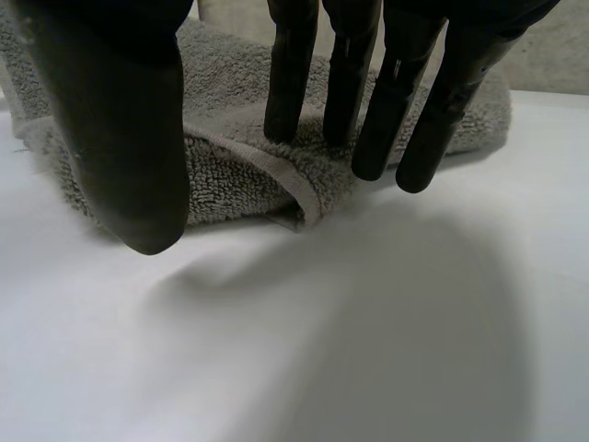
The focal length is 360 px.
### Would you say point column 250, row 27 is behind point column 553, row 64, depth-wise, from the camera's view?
yes

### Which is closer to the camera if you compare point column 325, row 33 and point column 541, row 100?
point column 541, row 100

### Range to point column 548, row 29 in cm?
50.8 cm

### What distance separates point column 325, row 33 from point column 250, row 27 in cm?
18.5 cm

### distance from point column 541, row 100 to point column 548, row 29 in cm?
12.2 cm

